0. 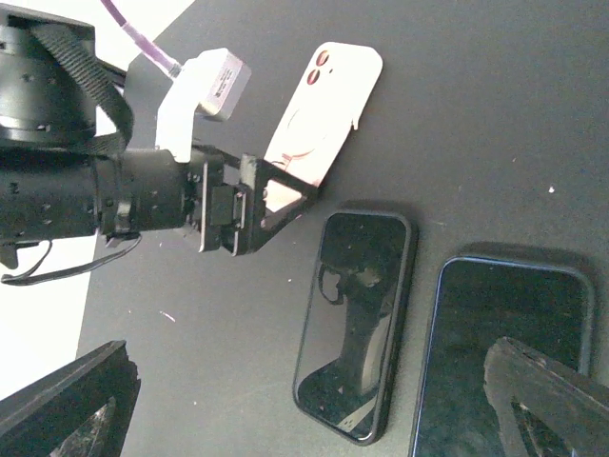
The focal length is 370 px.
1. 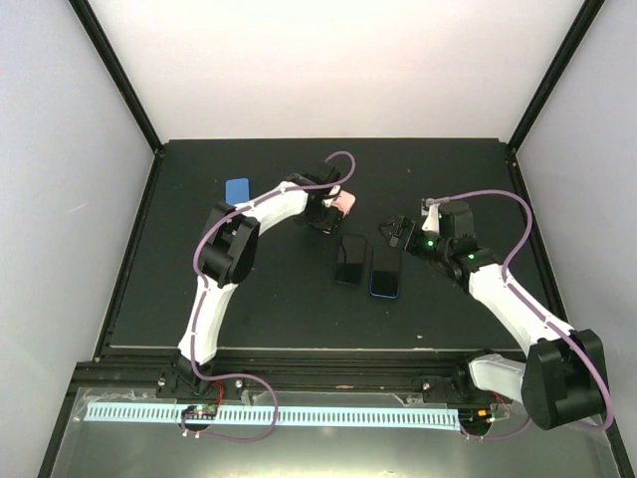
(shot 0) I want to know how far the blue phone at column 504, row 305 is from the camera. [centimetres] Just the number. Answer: 18.9
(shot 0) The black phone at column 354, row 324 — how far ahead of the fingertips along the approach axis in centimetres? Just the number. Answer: 12.6
